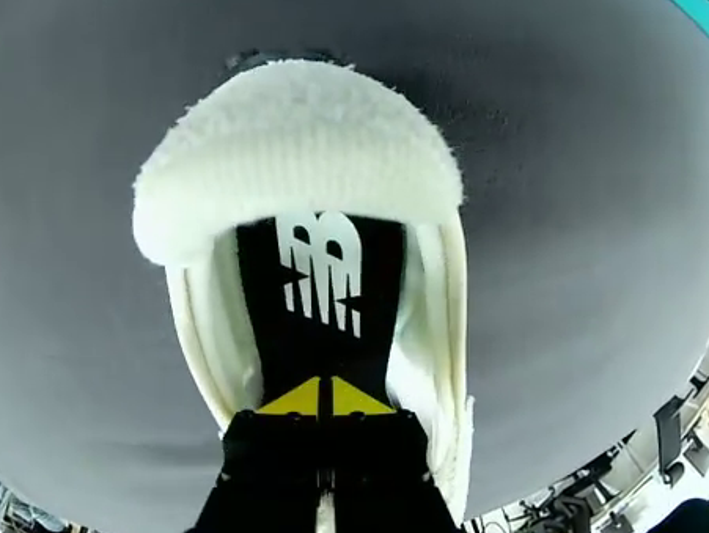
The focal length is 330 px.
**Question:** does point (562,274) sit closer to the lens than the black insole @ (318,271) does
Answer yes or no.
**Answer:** No.

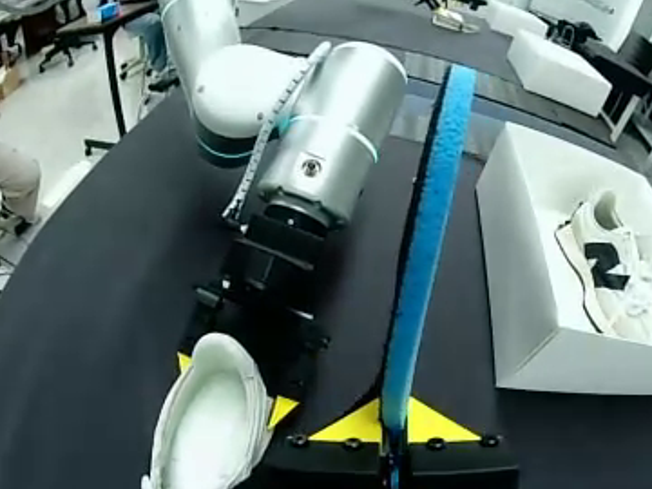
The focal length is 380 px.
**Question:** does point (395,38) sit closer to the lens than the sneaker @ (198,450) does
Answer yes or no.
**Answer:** No.

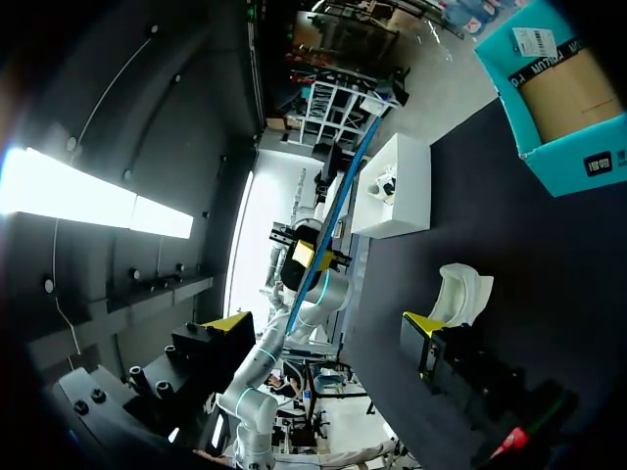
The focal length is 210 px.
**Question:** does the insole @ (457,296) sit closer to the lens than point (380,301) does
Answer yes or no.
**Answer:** Yes.

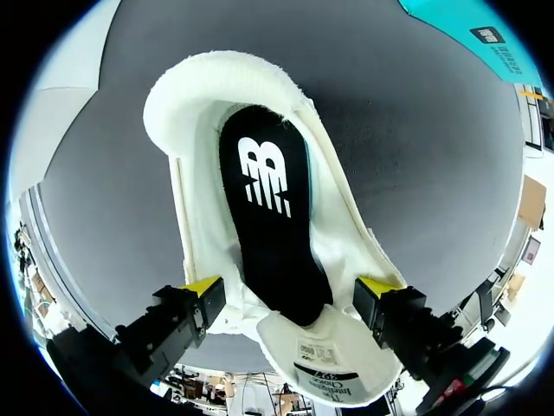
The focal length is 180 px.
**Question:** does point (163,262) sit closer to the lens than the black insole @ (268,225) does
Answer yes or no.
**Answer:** No.

